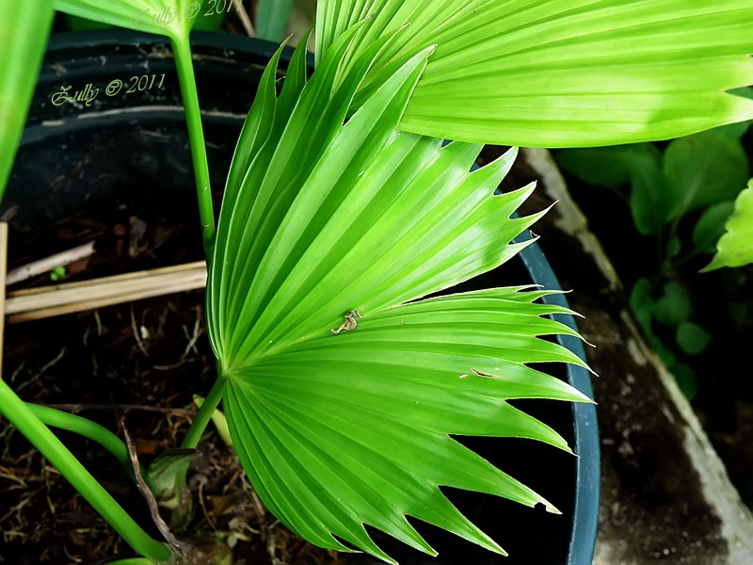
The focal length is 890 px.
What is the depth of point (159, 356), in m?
0.53
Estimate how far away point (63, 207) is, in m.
0.56
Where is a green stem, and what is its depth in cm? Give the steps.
Pixel: (195, 138)
Endpoints: (180, 37), (210, 261)
Size in pixels = sqrt((210 - 180)^2 + (261 - 37)^2) = 226 px
Real size: about 9.7 cm
Distance = focal length * real size / size in pixels = 890 * 9.7 / 226 = 38.2 cm
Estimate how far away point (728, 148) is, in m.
0.61
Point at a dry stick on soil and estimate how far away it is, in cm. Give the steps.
Pixel: (103, 291)
Endpoints: (5, 310), (204, 274)
Size in pixels = sqrt((204 - 5)^2 + (310 - 274)^2) = 202 px
Real size: about 11.8 cm
Distance = focal length * real size / size in pixels = 890 * 11.8 / 202 = 52.0 cm
